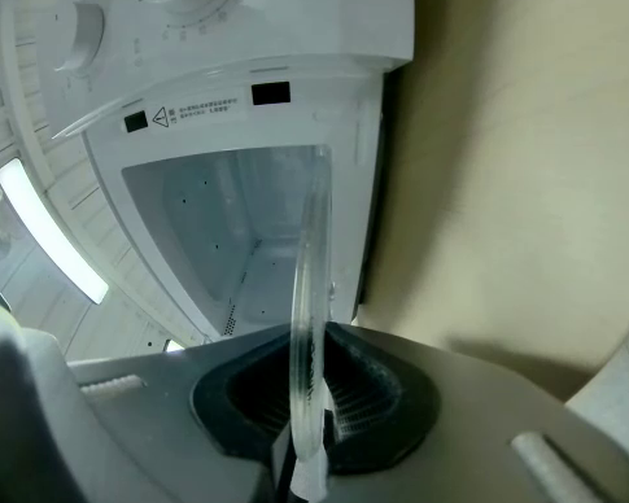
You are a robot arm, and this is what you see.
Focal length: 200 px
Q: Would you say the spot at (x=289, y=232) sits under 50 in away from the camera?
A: Yes
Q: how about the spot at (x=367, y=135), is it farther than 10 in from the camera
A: No
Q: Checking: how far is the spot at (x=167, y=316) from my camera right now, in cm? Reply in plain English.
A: Relative to the camera, the spot at (x=167, y=316) sits at a depth of 245.5 cm.
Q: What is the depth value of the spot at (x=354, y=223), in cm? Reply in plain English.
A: The depth of the spot at (x=354, y=223) is 14.9 cm.
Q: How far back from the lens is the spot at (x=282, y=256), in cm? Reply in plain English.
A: The spot at (x=282, y=256) sits 46.4 cm from the camera.
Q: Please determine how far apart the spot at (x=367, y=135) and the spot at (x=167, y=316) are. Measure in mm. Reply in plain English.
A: The estimated distance from the spot at (x=167, y=316) to the spot at (x=367, y=135) is 3356 mm.
